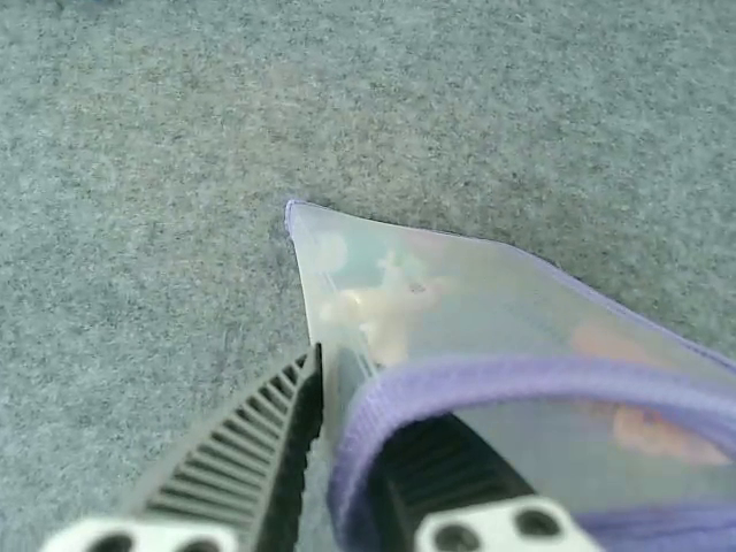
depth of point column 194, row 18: 327 millimetres
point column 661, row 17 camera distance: 347 millimetres
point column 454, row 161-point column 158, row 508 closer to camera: Point column 158, row 508
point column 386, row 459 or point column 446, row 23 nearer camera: Point column 386, row 459
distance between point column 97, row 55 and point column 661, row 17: 365 millimetres
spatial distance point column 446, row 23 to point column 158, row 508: 337 millimetres
